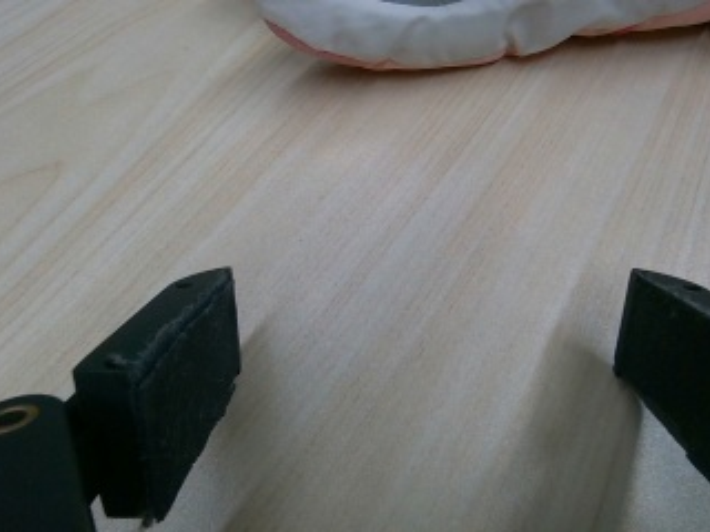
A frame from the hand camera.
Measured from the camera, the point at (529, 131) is thirteen centimetres away.
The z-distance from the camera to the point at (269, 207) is twelve centimetres.
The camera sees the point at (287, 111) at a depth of fourteen centimetres.
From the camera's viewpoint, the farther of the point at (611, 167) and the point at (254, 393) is the point at (611, 167).
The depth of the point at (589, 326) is eleven centimetres.
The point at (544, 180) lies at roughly twelve centimetres from the camera.
